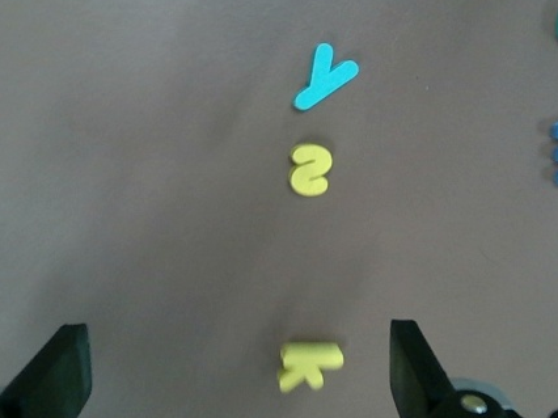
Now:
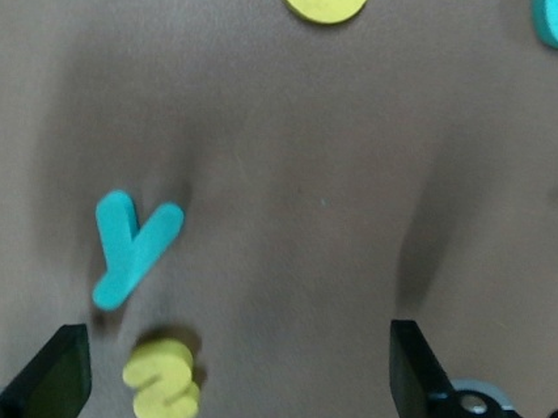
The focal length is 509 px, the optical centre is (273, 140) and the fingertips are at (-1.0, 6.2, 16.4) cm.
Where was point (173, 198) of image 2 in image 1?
[354, 59]
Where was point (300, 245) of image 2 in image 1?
[408, 111]
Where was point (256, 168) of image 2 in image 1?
[399, 58]
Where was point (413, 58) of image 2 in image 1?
[495, 24]
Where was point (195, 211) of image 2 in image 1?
[364, 71]
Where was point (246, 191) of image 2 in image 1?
[391, 70]
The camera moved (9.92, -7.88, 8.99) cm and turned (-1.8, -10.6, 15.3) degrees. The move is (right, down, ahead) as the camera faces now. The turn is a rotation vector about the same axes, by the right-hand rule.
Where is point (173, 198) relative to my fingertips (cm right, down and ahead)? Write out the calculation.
In image 1: (354, 59)
Lens distortion: small
Corrected for the turn = (354, 59) rotated by (1.8, 10.6, -15.3) degrees = (426, 6)
Parallax in x = 426 - 173 = 253 px
Pixels from centre = 426 - 273 = 153 px
Depth = (focal length × move right - pixels from centre × move ahead) / parallax = (509 × 9.92 - 153 × 8.99) / 253 = (5049.28 - 1375.47) / 253 = 3673.81 / 253 = 14.5 cm
Right of the camera = (x - centre x) × depth / focal length = (173 - 273) × 14.5 / 509 = -2.8 cm
Down from the camera = (y - centre y) × depth / focal length = (198 - 140) × 14.5 / 509 = 1.7 cm
From the fingertips = (right, down, depth) - fingertips = (-2.8, 1.7, 14.5) - (-1.0, 6.2, 16.4) = (-1.8, -4.5, -1.9) cm
Would the fingertips close on that exact spot? no
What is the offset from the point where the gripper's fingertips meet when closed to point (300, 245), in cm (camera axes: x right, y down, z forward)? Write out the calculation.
In image 1: (408, 111)
Lens distortion: small
Corrected for the turn = (408, 111) rotated by (1.8, 10.6, -15.3) degrees = (499, 42)
Parallax in y = 42 - 245 = -203 px
Pixels from centre = 42 - 140 = -98 px
Depth = (focal length × move down - pixels from centre × move ahead) / parallax = (509 × (-7.88) - (-98) × 8.99) / (-203) = (-4010.92 - (-881.02)) / (-203) = -3129.9 / (-203) = 15.4 cm
Right of the camera = (x - centre x) × depth / focal length = (300 - 273) × 15.4 / 509 = 0.8 cm
Down from the camera = (y - centre y) × depth / focal length = (245 - 140) × 15.4 / 509 = 3.2 cm
From the fingertips = (right, down, depth) - fingertips = (0.8, 3.2, 15.4) - (-1.0, 6.2, 16.4) = (1.8, -3.0, -1.0) cm
Would the fingertips close on that exact spot? no
